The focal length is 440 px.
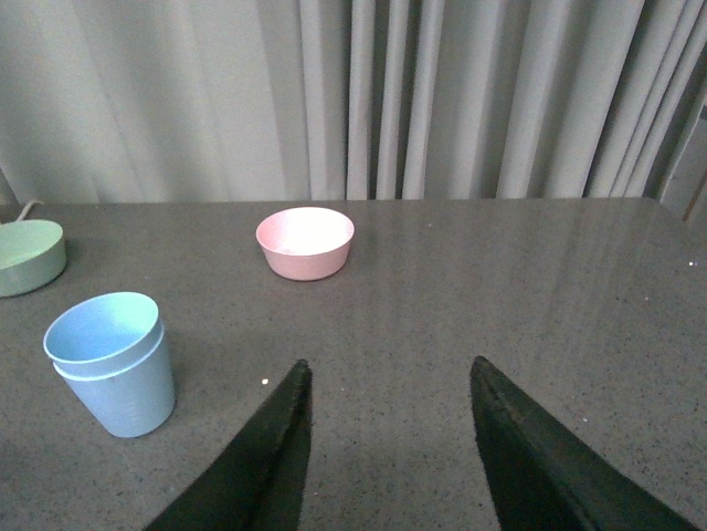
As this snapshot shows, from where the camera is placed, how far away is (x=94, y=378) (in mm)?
290

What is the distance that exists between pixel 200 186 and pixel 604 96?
0.616 m

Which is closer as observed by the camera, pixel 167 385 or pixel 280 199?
pixel 167 385

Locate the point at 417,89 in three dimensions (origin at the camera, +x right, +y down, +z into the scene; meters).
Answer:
(0.088, -0.252, 0.609)

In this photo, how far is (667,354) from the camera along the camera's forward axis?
416 mm

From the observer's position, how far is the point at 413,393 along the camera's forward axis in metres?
0.379

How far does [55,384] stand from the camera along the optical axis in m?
0.390

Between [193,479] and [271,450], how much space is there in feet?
0.953

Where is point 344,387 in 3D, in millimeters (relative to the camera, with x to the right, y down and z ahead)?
(-9, 102, 384)

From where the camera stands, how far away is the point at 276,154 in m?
0.669

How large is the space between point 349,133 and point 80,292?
410 mm

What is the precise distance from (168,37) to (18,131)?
289 millimetres

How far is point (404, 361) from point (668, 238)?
0.454 meters

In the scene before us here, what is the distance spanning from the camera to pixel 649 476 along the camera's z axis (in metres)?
0.314

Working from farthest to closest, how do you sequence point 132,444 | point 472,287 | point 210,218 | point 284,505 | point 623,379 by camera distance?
point 210,218
point 472,287
point 623,379
point 132,444
point 284,505

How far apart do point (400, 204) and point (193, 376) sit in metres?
0.426

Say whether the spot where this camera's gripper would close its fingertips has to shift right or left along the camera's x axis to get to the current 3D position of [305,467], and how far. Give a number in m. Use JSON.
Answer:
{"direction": "left", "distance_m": 0.018}

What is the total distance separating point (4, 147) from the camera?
672 mm

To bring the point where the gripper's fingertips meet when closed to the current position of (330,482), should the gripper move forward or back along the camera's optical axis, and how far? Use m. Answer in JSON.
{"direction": "forward", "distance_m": 0.211}

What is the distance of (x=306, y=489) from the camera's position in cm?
30.7

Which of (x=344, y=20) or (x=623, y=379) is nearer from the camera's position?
(x=623, y=379)

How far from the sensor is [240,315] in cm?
46.8

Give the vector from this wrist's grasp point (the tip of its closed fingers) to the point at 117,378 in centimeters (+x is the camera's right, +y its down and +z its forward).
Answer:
(-16.8, 5.1, 19.6)

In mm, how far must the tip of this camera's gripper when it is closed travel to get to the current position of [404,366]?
313

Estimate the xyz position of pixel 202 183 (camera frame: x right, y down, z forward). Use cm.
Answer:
(-24.5, -14.2, 71.2)

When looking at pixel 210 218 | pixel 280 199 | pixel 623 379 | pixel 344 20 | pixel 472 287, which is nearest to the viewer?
pixel 623 379

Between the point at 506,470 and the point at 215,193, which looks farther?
the point at 215,193
